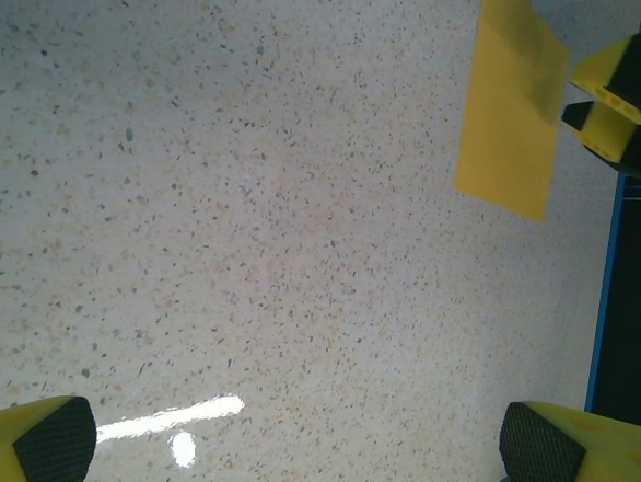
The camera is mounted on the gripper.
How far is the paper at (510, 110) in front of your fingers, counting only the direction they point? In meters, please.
0.356 meters
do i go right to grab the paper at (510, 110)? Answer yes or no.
yes
